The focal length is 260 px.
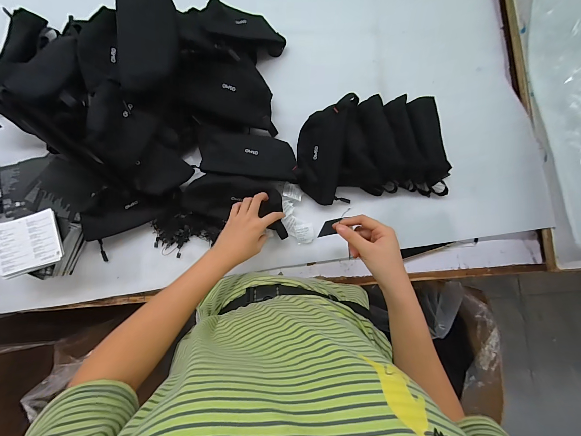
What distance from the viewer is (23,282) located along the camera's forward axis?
50.6 cm

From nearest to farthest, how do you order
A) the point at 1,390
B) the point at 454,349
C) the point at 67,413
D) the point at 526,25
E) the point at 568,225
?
the point at 67,413 → the point at 568,225 → the point at 526,25 → the point at 454,349 → the point at 1,390

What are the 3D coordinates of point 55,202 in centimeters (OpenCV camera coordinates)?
(-45.6, -3.0, 50.1)

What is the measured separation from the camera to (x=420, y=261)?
570 mm

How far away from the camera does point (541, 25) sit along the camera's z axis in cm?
56.8

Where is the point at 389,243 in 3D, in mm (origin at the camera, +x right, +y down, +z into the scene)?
(140, 36, 367)

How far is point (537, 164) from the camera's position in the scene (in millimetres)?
562

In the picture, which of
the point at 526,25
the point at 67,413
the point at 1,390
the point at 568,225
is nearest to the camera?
the point at 67,413

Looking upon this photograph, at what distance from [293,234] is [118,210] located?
1.166ft

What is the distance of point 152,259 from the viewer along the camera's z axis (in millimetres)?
532

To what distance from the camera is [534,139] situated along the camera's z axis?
566 millimetres

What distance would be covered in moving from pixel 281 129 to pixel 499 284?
139.9 centimetres

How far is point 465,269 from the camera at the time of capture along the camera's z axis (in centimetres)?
57.8

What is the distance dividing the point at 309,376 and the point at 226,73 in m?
0.532

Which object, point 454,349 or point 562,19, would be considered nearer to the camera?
point 562,19

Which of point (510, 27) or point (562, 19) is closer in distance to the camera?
point (562, 19)

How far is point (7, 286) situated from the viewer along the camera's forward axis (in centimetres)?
50.4

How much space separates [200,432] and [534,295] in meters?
1.656

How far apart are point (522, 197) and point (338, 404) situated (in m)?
0.637

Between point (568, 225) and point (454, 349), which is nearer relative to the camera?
point (568, 225)

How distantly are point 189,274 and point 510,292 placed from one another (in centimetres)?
157.2

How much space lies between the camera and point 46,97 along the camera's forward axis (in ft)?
1.423

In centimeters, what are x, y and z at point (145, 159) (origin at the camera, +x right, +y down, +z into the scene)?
(-26.8, -10.9, 48.0)
